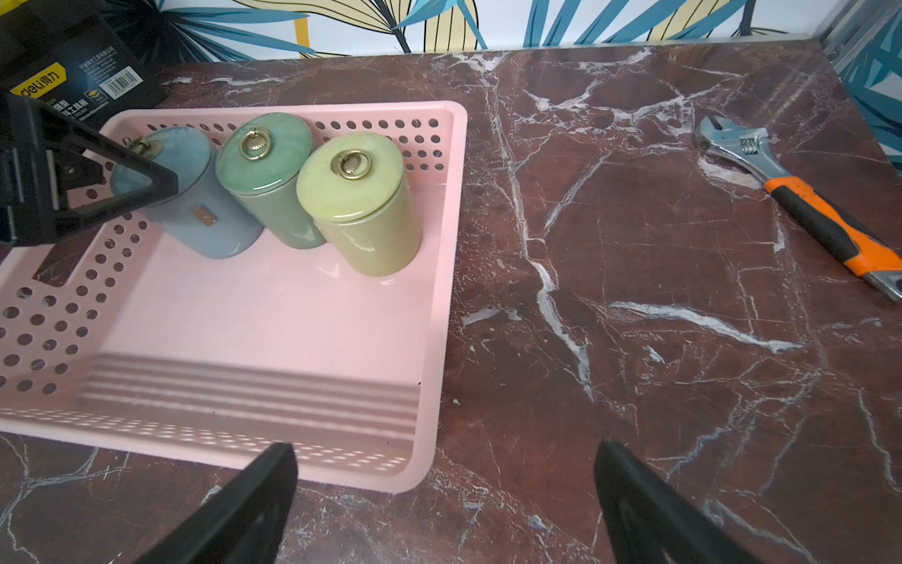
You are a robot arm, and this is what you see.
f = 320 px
Q1. how far up or down should you move the gripper, in its own frame, to line up on the blue canister near (x=202, y=216)?
A1. up: 0.4in

Q2. What side-to-side motion aligns the claw with the yellow-green tea canister near (x=355, y=198)?
A2. left: 2.4in

Q3. Figure out the distance from the fingertips to the pink basket near (x=183, y=355).
A3. about 11.7in

Q4. How far sideways must you move the gripper to be aligned with the blue canister near (x=202, y=216)?
A4. left: 8.2in

Q5. How deep is the blue canister near (x=202, y=216) relative to the fingertips, in the gripper's pointing direction?
A5. about 7.9in

Q6. Tell me the along-axis distance from the gripper's tips to the yellow-green tea canister near (x=355, y=198).
A6. about 5.9in

